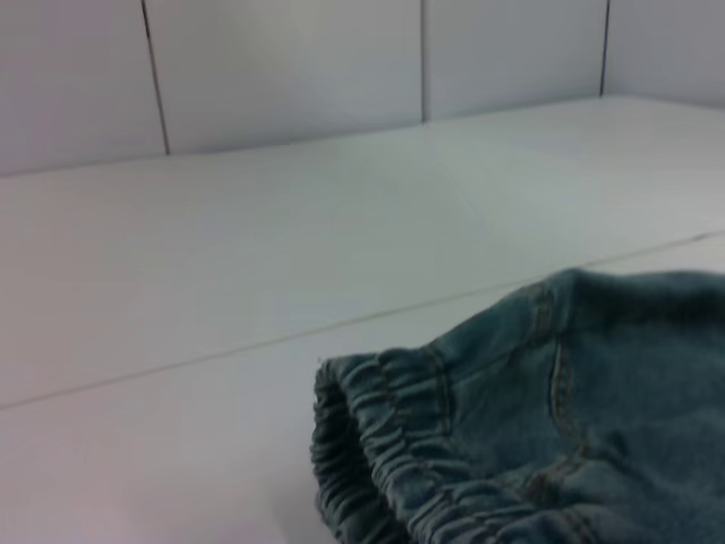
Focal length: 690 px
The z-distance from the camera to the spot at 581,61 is 119.2 cm.
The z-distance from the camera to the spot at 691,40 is 108.2 cm.
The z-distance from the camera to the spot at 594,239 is 56.6 cm.
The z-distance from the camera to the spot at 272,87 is 96.8 cm.
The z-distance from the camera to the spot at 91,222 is 68.0 cm.
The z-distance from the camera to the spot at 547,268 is 51.6 cm.
